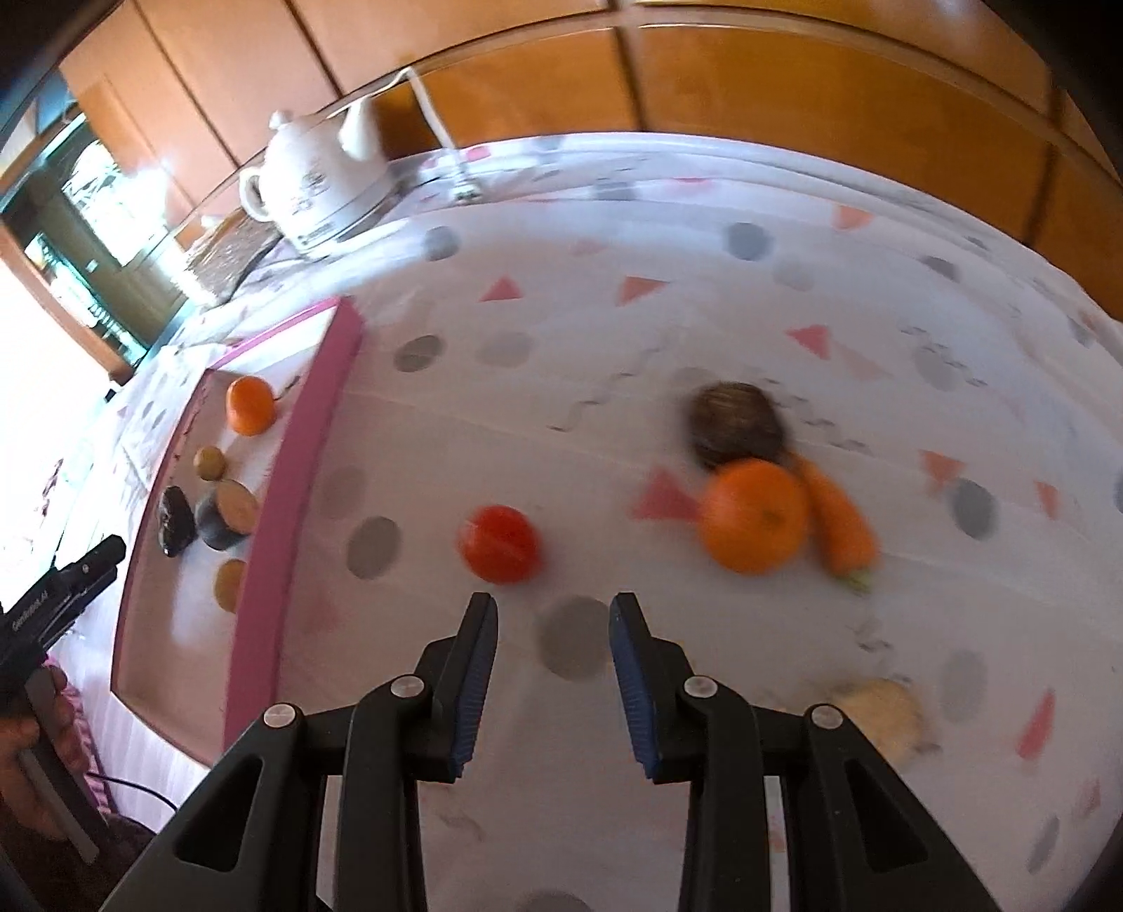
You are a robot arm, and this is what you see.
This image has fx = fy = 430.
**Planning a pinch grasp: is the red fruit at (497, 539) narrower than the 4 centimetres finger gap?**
yes

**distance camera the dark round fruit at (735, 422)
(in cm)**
Looks like 15.2 centimetres.

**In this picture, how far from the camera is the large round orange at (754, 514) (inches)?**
Close to 4.9 inches.

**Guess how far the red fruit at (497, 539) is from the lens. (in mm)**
About 151 millimetres from the camera.

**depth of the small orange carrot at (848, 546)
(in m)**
0.125 metres.

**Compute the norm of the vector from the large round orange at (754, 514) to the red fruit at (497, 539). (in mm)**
Around 87 millimetres.

